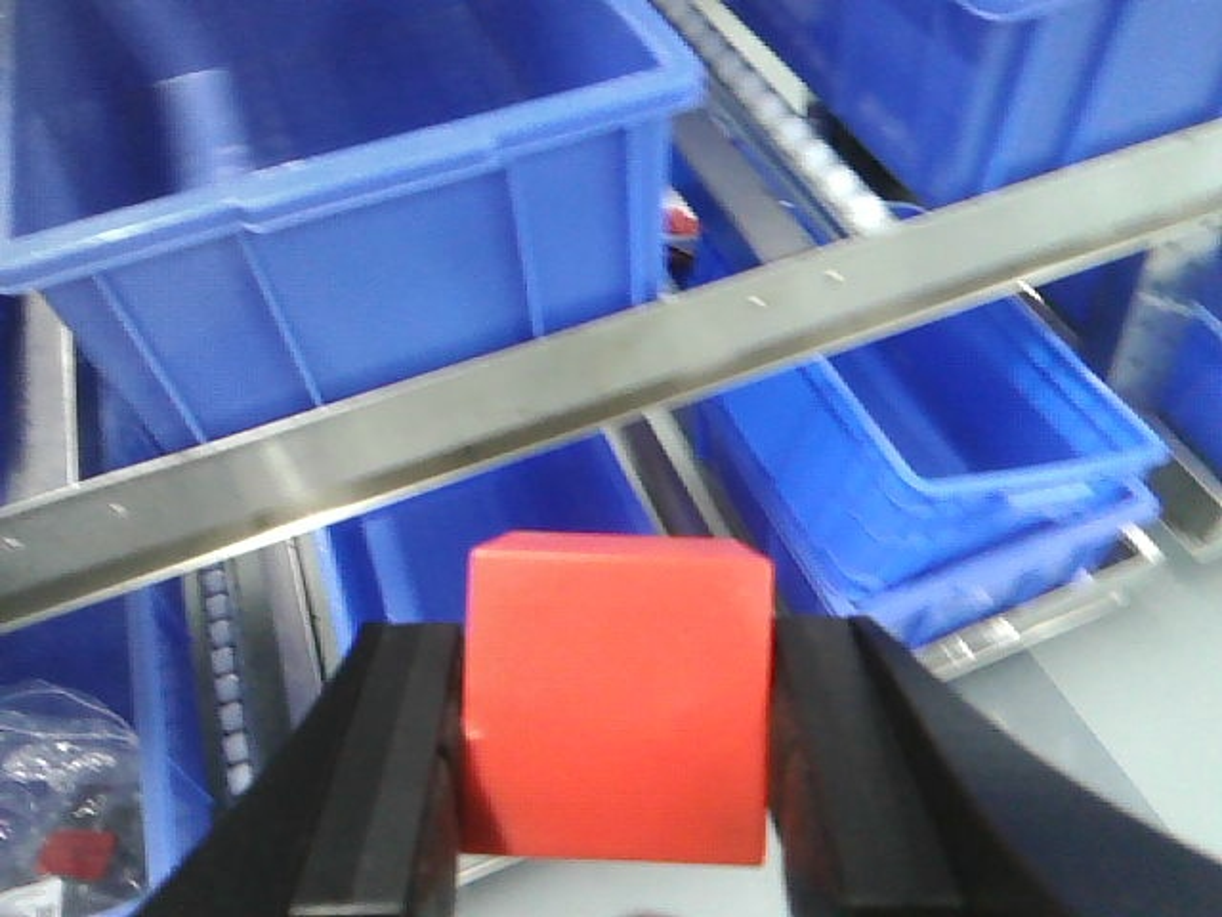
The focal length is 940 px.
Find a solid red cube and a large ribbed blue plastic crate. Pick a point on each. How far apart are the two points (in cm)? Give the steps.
Solid red cube: pixel (617, 673), depth ~ 10.5 cm
Large ribbed blue plastic crate: pixel (281, 209), depth ~ 45.6 cm
Difference across the image ~ 20.6 cm
Depth difference = 45.6 - 10.5 = 35.1 cm
Total distance = sqrt(difference across the image**2 + depth difference**2) = sqrt(20.6**2 + 35.1**2) = 40.7 cm
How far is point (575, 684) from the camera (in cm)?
10.5
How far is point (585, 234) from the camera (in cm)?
55.0
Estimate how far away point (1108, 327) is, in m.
1.188
